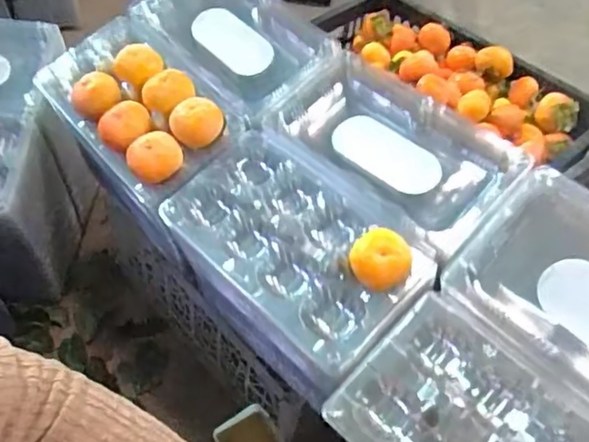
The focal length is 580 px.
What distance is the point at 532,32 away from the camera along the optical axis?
183.7 cm

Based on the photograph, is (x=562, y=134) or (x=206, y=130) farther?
(x=562, y=134)

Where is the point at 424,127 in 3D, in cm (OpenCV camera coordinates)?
(14.7, -10.6, 65.7)

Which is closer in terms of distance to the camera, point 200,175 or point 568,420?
point 568,420

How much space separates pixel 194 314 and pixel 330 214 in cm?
34.7

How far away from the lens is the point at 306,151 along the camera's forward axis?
0.648m

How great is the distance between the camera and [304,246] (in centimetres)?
56.7

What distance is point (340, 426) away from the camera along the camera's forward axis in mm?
486

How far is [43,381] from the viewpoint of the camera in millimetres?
328

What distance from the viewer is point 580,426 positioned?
1.436 ft

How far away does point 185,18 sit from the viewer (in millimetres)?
784

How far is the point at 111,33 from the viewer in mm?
764

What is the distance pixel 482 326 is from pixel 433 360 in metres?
0.052

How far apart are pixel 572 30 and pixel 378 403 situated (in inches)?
66.20

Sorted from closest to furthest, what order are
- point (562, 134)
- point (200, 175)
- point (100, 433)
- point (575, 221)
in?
point (100, 433) < point (575, 221) < point (200, 175) < point (562, 134)

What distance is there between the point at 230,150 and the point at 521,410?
392mm

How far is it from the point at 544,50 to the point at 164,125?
1.522 meters

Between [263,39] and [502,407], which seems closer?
[502,407]

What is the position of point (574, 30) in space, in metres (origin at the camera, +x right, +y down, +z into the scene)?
(0.864, -0.588, 1.788)

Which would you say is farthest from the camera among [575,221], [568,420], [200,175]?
[200,175]

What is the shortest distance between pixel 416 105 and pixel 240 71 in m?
0.239

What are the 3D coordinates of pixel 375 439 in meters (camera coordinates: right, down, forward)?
(0.067, 0.181, 0.478)

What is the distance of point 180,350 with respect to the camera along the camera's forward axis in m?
0.911
